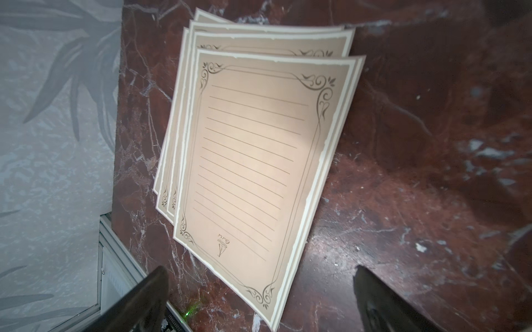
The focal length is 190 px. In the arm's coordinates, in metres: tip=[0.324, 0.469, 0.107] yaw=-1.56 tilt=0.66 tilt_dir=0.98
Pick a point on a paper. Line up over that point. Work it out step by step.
Paper: at (263, 119)
Where the gripper would land: (313, 218)
Offset right in the image ≈ -0.055 m
Offset up in the image ≈ 0.086 m
Image right, in the arm's axes = (cos(yaw), sin(yaw)) = (cos(-1.56), sin(-1.56)) = (0.011, -1.000)
Image up, in the arm's axes = (-sin(yaw), cos(yaw)) = (1.000, 0.011)
Move = offset right · image right + offset up · image up = -0.055 · (0.011, -1.000) + 0.086 · (1.000, 0.011) = (0.085, 0.056) m
New position = tip + move = (0.324, 0.469) + (0.085, 0.056) = (0.409, 0.525) m
Length of the move = √(0.085² + 0.056²) = 0.102 m
Lined up before the move (within 0.02 m)? 0.102 ≥ 0.02, so no
